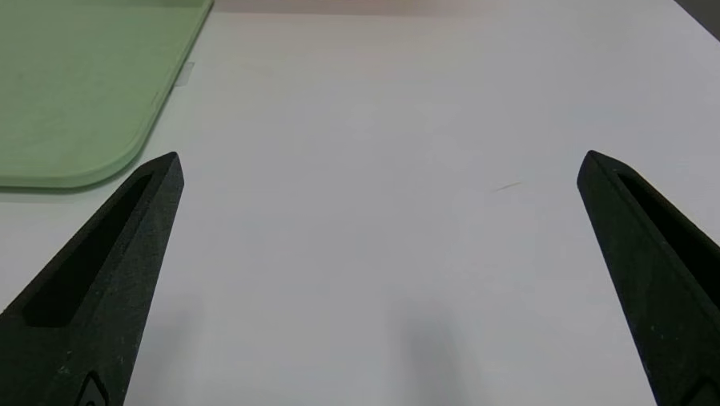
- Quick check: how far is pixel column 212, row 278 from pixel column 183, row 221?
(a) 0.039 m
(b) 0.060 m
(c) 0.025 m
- a
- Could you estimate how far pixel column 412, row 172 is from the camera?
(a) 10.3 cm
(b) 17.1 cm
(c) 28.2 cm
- c
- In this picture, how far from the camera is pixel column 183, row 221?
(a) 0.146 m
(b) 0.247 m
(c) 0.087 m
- b
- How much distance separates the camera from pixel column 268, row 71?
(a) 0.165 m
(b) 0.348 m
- b
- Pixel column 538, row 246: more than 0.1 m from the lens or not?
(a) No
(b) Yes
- b
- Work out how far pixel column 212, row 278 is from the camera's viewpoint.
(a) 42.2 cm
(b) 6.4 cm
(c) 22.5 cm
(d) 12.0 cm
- c
